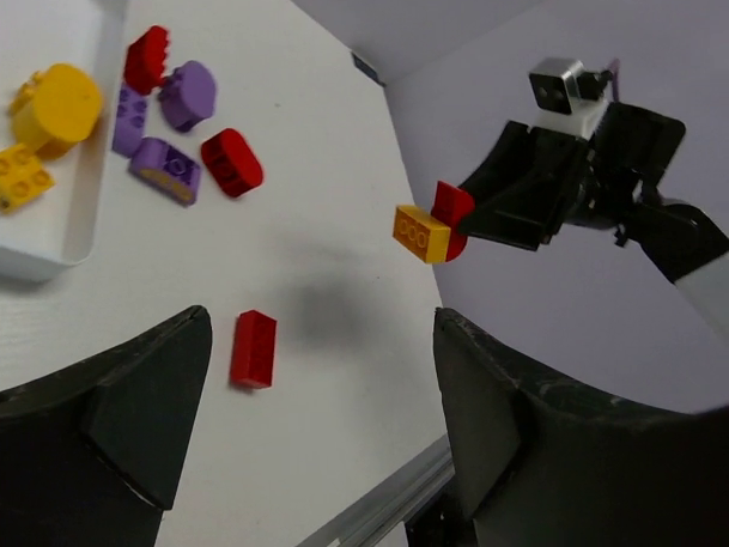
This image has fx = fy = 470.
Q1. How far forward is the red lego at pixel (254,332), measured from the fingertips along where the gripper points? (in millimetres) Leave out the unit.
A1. 137

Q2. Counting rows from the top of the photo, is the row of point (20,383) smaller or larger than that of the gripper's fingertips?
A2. Larger.

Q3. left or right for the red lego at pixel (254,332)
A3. left

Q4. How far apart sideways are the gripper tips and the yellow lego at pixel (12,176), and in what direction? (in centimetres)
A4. left 19.5

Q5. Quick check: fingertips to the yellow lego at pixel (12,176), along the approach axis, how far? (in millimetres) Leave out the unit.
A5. 139

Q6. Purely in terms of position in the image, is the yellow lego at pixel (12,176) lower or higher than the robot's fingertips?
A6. Higher.

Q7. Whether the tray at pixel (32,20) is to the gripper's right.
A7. No.

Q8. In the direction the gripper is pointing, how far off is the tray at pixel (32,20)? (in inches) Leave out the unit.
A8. 10.9

